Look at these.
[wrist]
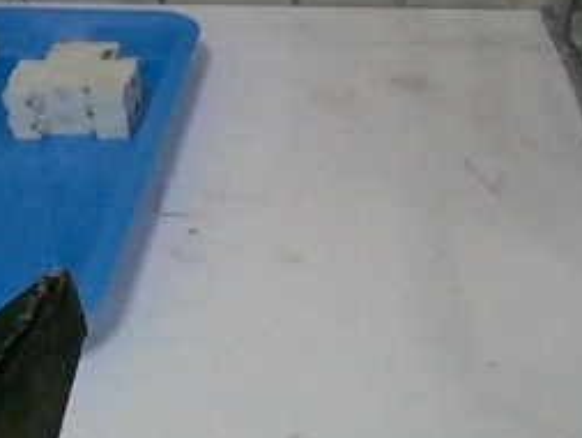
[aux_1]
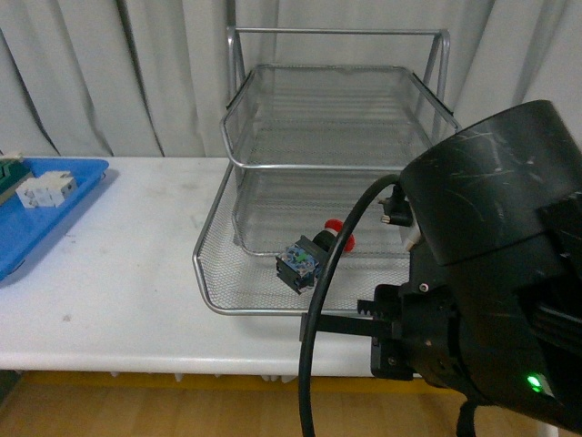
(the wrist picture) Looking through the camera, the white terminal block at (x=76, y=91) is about 58 cm away.
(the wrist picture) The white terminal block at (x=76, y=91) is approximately 8 cm in width.
